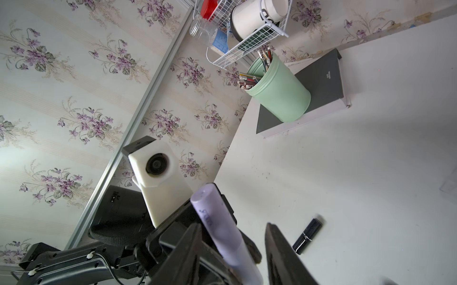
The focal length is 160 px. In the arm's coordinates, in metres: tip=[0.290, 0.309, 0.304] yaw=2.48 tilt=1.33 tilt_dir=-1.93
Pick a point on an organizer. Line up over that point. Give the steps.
Organizer: at (269, 31)
Spot straight below the gripper: (231, 232)
Offset right in the image ~ 0.043 m
Offset up in the image ~ 0.389 m
Image right, in the arm's axes = (cos(yaw), sin(yaw)) = (cos(2.48), sin(2.48)) = (-0.789, 0.614)
Image up, in the arm's axes = (-sin(yaw), cos(yaw)) = (-0.614, -0.789)
Move = offset right * image right + offset up * image up = 0.043 * (-0.789, 0.614) + 0.389 * (-0.614, -0.789) = (-0.273, -0.281) m
New position = tip + move = (0.290, 0.309) + (-0.273, -0.281) = (0.017, 0.028) m
Length of the move = sqrt((-0.273)**2 + (-0.281)**2) = 0.392 m
Lined up already (within 0.02 m)? 0.392 >= 0.02, so no
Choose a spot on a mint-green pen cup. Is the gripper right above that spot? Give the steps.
Mint-green pen cup: at (280, 92)
Spot straight below the gripper: (231, 232)
Offset right in the image ~ -0.011 m (measured in the arm's xy plane; from this camera angle, the point appears right of the landing spot)
Offset up in the image ~ 0.313 m
Image right, in the arm's axes = (cos(yaw), sin(yaw)) = (cos(2.48), sin(2.48)) = (-0.789, 0.614)
Image up, in the arm's axes = (-sin(yaw), cos(yaw)) = (-0.614, -0.789)
Move = offset right * image right + offset up * image up = -0.011 * (-0.789, 0.614) + 0.313 * (-0.614, -0.789) = (-0.184, -0.254) m
New position = tip + move = (0.290, 0.309) + (-0.184, -0.254) = (0.106, 0.055) m
Length of the move = sqrt((-0.184)**2 + (-0.254)**2) = 0.314 m
Lined up (within 0.02 m)? 0.314 >= 0.02, so no
